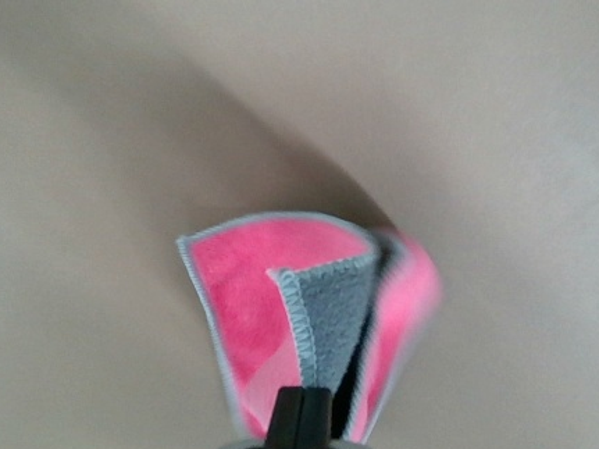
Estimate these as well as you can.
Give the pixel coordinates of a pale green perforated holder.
There isn't a pale green perforated holder in this view.
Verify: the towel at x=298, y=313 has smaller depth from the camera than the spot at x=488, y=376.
Yes
